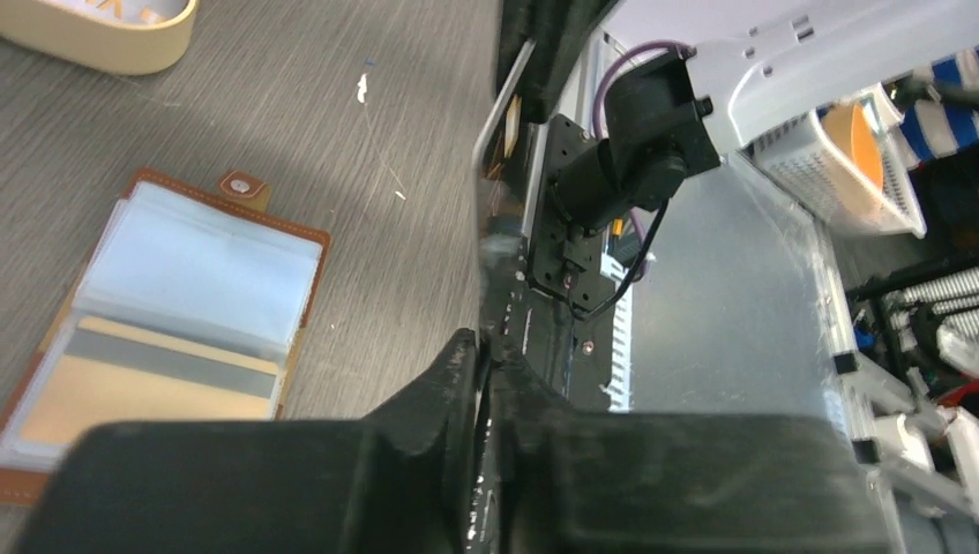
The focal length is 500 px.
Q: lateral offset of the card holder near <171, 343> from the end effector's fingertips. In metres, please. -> 0.146 m to the left
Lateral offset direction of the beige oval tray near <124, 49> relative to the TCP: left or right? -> left
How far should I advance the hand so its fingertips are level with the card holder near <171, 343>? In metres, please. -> 0.043 m
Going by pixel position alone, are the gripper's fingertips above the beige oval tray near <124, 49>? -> no
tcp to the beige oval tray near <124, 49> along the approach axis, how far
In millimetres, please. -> 170 mm
